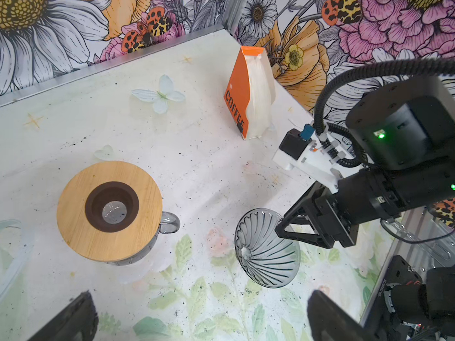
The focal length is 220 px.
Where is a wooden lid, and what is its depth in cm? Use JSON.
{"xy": [110, 181], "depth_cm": 28.0}
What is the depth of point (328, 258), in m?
0.446
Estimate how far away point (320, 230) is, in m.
0.280
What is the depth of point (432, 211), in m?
0.590
